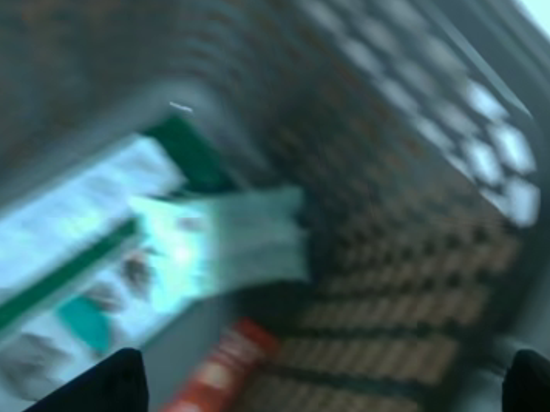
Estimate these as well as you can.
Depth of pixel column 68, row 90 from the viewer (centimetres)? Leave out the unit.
33.6
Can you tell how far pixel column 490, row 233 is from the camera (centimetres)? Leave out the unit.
27.3
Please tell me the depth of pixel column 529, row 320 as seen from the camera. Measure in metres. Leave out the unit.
0.208
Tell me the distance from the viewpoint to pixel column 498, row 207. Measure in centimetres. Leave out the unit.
28.0
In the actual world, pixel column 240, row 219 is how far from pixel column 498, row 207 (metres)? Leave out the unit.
0.204
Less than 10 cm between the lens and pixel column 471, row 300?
nope
